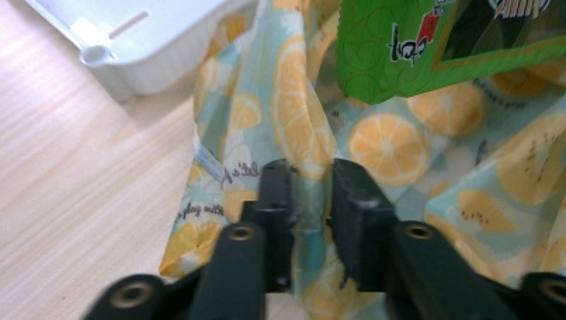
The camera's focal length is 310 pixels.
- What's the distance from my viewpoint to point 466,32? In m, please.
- Approximately 0.122 m.
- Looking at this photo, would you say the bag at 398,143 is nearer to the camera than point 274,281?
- No.
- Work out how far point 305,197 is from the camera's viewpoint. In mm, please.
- Approximately 94 mm.
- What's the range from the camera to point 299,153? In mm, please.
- Approximately 94 mm.
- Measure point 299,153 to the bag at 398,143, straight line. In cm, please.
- Approximately 13.4 cm.
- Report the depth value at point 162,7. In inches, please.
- Approximately 9.1 in.
